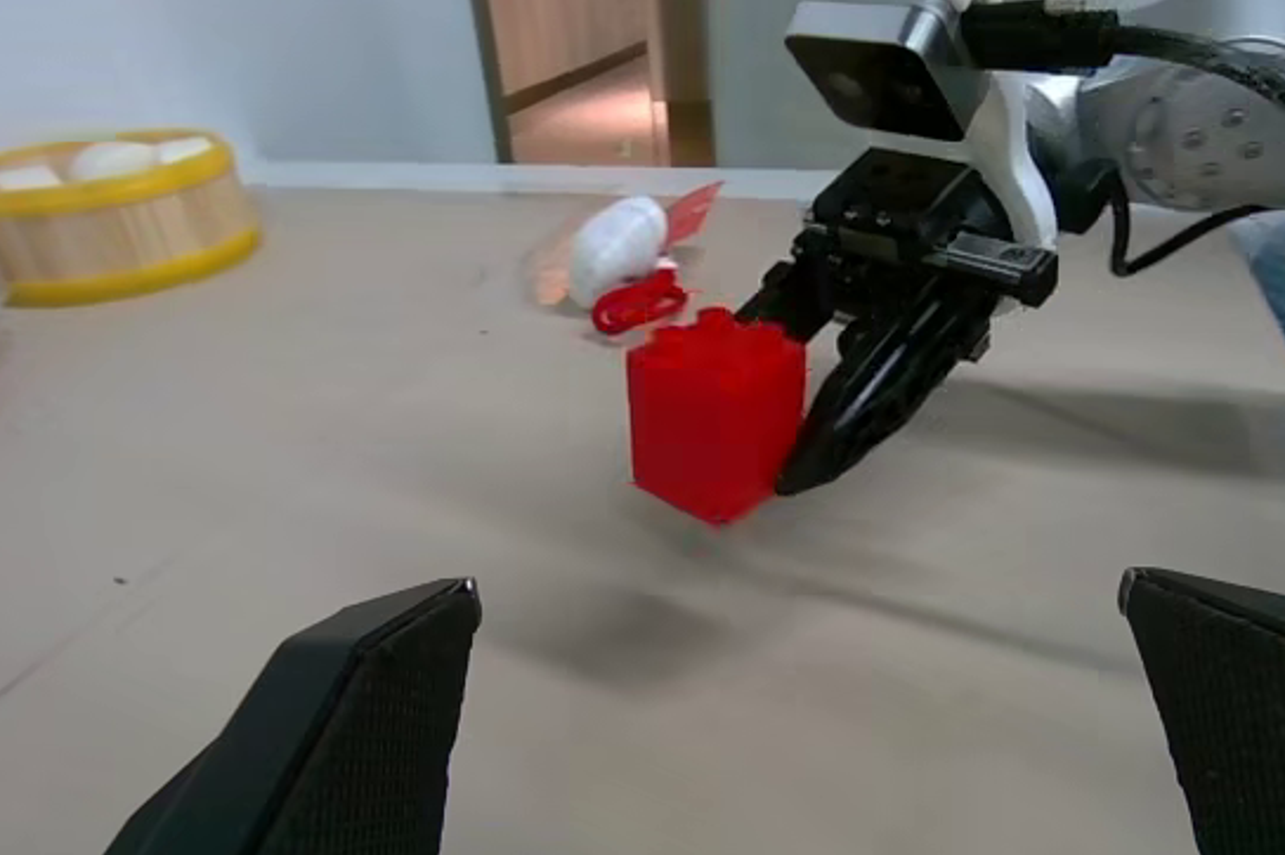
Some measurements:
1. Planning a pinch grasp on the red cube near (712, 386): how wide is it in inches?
Looks like 1.7 in.
